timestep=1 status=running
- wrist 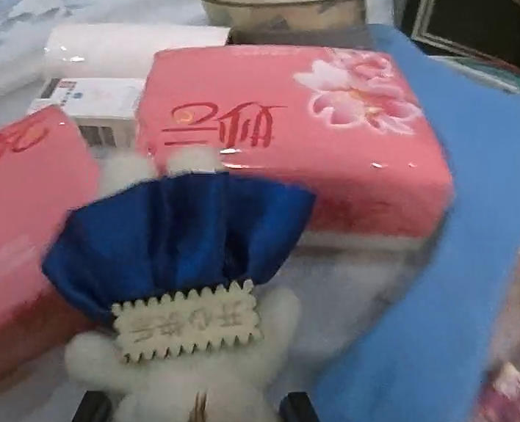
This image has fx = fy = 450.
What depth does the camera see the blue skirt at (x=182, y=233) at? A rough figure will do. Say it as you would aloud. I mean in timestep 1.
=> one hundred fifteen millimetres
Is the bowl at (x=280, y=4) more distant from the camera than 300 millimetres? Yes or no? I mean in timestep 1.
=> no
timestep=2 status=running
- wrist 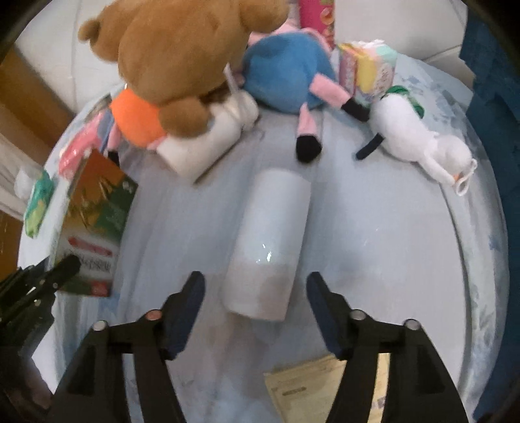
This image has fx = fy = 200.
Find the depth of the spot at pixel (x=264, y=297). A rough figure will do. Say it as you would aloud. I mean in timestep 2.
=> one hundred thirteen millimetres
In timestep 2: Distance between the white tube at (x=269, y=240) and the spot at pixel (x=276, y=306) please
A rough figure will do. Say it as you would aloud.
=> forty-one millimetres
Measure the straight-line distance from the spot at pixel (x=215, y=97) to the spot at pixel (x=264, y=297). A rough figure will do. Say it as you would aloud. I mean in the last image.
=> one hundred sixty-eight millimetres
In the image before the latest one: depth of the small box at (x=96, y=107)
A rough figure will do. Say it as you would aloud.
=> two hundred six millimetres
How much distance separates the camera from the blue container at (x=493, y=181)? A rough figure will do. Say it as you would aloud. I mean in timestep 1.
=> one hundred sixty-seven millimetres
